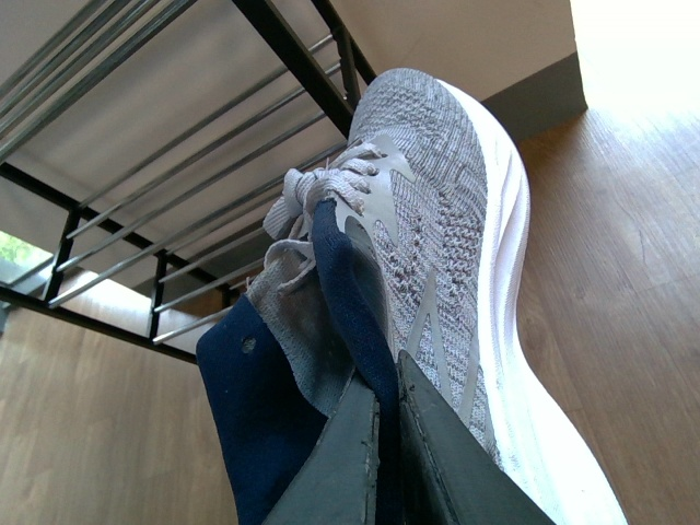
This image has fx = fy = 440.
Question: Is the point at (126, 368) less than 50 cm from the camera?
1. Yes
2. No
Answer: 2. No

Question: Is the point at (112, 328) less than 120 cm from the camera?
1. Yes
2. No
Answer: 1. Yes

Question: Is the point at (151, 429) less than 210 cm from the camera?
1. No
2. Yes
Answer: 2. Yes

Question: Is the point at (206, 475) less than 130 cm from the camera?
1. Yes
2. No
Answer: 1. Yes

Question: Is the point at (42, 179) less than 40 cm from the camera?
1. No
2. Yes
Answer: 1. No

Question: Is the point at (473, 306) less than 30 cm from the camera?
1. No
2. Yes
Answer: 2. Yes

